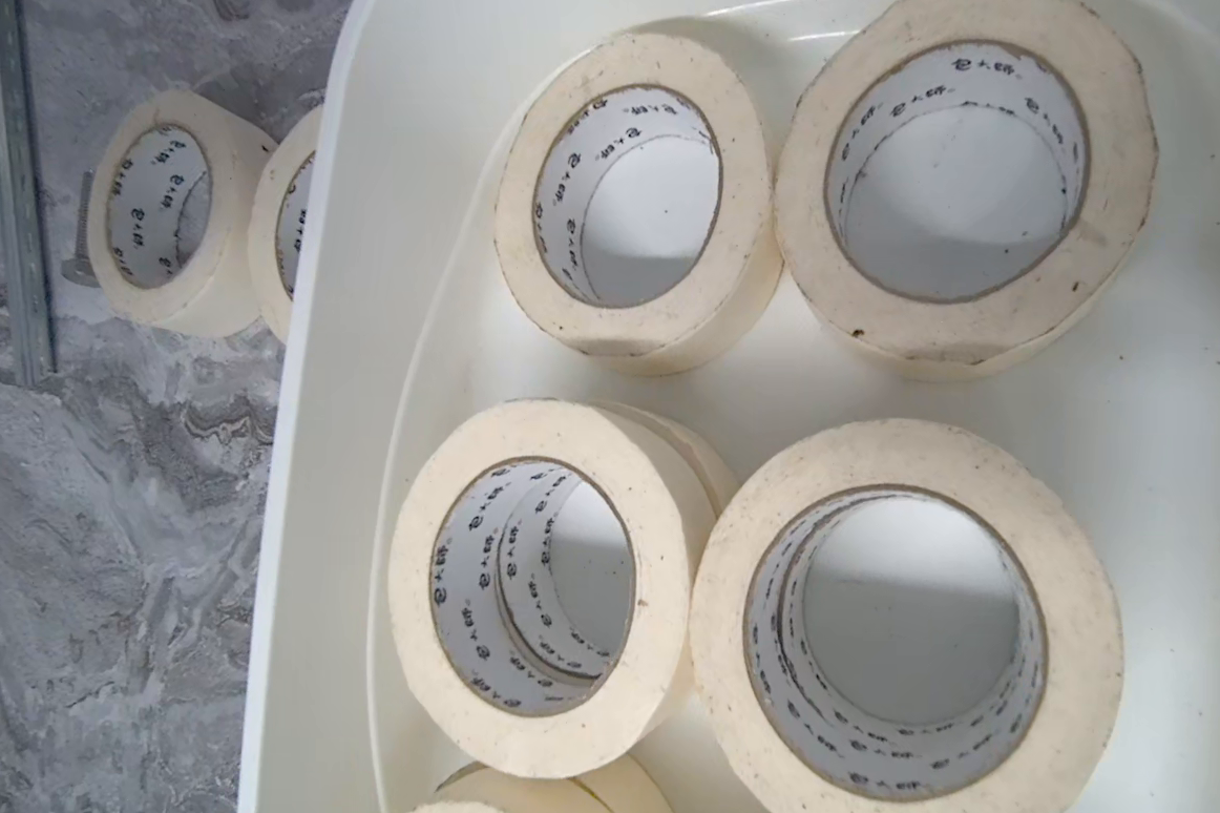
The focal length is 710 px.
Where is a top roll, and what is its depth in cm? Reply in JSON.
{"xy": [648, 88], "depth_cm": 27.3}
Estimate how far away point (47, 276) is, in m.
0.44
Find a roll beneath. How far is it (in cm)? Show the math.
Position in the image: (871, 785)
Edges: (707, 708), (1105, 578)
Size in the image = sqrt((1105 - 707)^2 + (708 - 578)^2) = 419 px
Actual size: about 11.4 cm
Depth = focal length * actual size / size in the image = 710 * 11.4 / 419 = 19.3 cm
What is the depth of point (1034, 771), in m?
0.18
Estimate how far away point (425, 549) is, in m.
0.26
